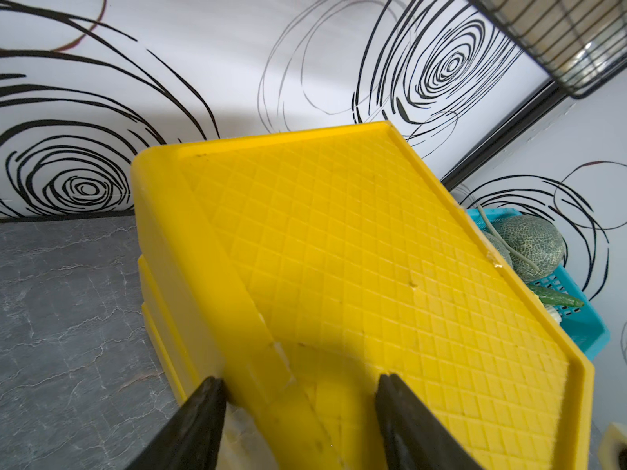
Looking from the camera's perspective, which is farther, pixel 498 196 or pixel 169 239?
pixel 498 196

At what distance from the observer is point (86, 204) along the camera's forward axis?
11.65 inches

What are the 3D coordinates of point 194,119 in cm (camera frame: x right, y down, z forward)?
(-13.1, -11.8, 28.1)

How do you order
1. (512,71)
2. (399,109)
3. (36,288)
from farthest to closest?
1. (512,71)
2. (399,109)
3. (36,288)

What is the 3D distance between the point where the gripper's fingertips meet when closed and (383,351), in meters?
0.035

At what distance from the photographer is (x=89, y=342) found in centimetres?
23.0

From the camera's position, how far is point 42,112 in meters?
0.214

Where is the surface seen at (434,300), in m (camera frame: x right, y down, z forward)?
(0.061, 0.031, 0.136)

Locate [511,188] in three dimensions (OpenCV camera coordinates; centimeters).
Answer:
(45.7, -10.0, 63.5)

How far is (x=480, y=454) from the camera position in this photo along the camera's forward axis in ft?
0.341

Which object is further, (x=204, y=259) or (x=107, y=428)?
(x=107, y=428)

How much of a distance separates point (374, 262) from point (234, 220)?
0.068 m

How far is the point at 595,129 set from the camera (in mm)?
526

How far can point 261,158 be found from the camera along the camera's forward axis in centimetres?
12.5

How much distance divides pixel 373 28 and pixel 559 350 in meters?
0.318

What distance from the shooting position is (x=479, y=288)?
15.9cm

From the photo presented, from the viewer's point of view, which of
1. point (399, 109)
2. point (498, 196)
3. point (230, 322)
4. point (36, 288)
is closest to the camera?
point (230, 322)

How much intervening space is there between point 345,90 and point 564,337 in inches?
12.42

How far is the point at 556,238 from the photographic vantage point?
1.606 feet

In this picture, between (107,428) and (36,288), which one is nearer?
(107,428)

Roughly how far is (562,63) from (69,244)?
414 millimetres

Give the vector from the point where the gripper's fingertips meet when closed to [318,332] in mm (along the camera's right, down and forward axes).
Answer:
(7, -18, 1)

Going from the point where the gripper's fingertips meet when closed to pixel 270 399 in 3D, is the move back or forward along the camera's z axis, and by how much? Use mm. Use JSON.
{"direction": "back", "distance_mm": 21}

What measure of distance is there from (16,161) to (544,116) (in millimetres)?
845

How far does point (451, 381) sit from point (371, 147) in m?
0.133

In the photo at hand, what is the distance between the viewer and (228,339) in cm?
7.7

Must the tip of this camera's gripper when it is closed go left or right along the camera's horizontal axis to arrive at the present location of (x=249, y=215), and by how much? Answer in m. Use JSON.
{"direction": "left", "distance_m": 0.021}
